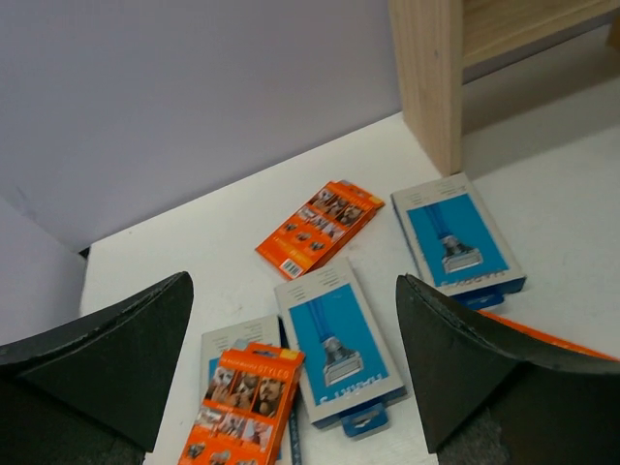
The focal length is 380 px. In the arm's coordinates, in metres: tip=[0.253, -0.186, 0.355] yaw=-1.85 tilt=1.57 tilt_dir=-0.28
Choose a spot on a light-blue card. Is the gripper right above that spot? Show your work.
Light-blue card: pixel (337, 351)
Going straight down, the gripper lands at: (396, 448)
Gap right in the picture ≈ -0.054 m
Gap up in the picture ≈ 0.100 m
Picture right, in the arm's axes = (cos(yaw), sin(yaw)) = (cos(-1.85), sin(-1.85)) = (-0.276, -0.961)
Picture up, in the arm's axes = (-sin(yaw), cos(yaw)) = (0.961, -0.276)
Move = gap right × picture right + gap up × picture up = -0.054 × (-0.276, -0.961) + 0.100 × (0.961, -0.276) = (0.111, 0.024) m
Target = tip + move = (0.253, -0.186) + (0.111, 0.024) = (0.364, -0.162) m
Length of the move = √(0.111² + 0.024²) = 0.114 m
Lined up (within 0.02 m)? 0.114 ≥ 0.02, so no
